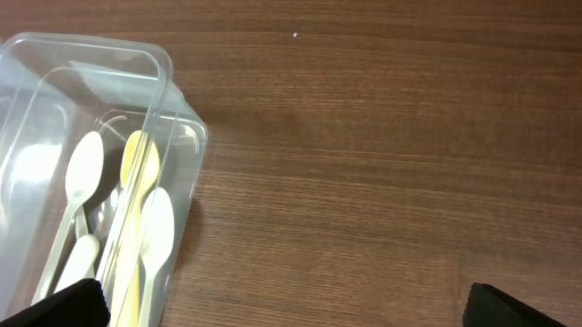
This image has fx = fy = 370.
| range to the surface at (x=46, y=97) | 11.3 in |
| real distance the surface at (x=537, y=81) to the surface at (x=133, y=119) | 13.1 in |
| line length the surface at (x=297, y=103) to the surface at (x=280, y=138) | 1.3 in |
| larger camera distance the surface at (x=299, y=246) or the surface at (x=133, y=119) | The surface at (x=133, y=119) |
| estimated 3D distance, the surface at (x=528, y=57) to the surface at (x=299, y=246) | 9.1 in |
